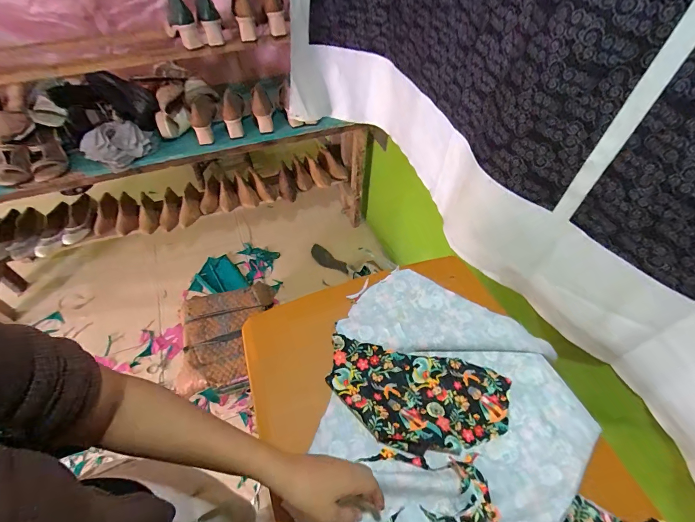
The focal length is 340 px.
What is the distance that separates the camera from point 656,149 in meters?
0.449

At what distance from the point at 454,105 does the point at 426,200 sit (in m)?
0.667

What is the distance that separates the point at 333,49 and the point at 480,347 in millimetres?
1039

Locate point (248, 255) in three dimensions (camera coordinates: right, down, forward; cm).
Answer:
(-46.3, -2.7, 156.6)

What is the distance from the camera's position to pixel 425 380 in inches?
21.97

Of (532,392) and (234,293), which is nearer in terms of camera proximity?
(532,392)

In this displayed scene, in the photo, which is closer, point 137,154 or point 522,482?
point 522,482

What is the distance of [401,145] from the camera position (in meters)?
1.146

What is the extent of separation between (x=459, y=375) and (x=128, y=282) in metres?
1.484

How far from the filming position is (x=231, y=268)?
1556mm

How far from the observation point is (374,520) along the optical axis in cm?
44.4

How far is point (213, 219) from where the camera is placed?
1718 millimetres

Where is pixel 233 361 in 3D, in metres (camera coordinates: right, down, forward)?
(-0.340, 0.298, 1.001)

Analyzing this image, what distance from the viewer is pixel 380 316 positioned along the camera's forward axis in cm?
62.5

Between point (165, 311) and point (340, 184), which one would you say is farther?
point (340, 184)

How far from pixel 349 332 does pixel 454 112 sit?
56.6 cm

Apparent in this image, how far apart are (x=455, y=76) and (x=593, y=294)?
54.3 cm

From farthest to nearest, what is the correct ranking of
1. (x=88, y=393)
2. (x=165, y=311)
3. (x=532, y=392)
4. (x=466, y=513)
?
(x=165, y=311)
(x=532, y=392)
(x=466, y=513)
(x=88, y=393)

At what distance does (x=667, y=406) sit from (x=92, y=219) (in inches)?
73.25

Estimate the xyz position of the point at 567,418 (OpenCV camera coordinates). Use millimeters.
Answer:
(349, 250, 534)

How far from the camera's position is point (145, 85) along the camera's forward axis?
107.4 cm

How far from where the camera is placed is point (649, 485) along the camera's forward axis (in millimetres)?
650

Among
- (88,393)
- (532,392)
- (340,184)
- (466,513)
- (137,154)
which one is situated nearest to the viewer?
(88,393)
